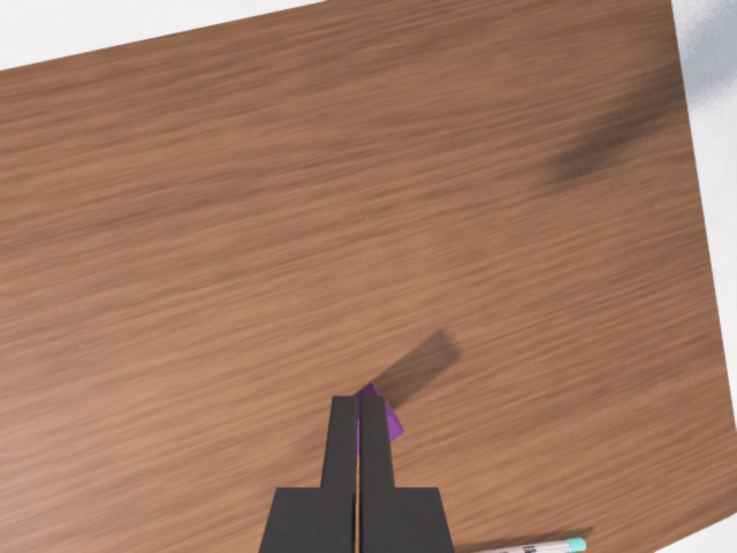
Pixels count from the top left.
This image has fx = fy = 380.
camera depth of pixel (411, 414) (inches): 10.0
range to pixel (409, 462) (inches): 10.1
depth reading for pixel (294, 161) (inches): 8.8
